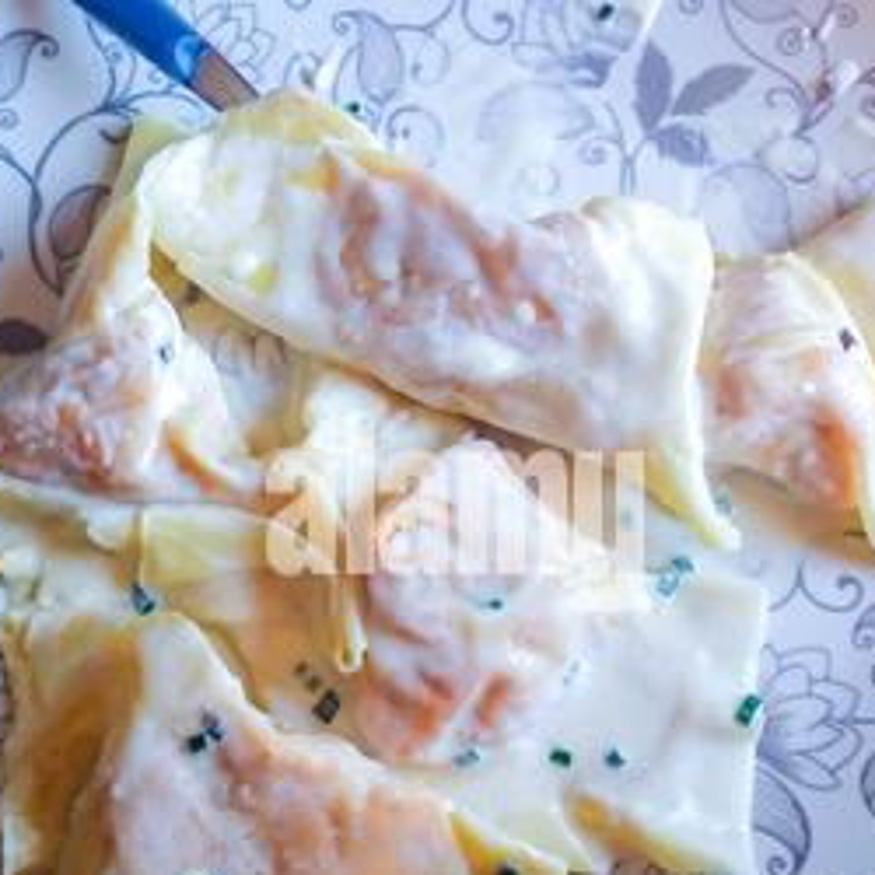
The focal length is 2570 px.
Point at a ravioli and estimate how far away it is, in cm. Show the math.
Position in the image: (453, 288)
Edge pixels: (152, 162), (691, 393)
Size in the image = √((691 − 152)² + (393 − 162)²) = 586 px
Physical size ≈ 10.0 cm
Depth = focal length × physical size ÷ size in the image = 2570 × 10.0 ÷ 586 = 43.9 cm
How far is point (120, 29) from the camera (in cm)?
46.1
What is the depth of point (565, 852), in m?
0.41
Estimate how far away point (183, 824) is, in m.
0.41
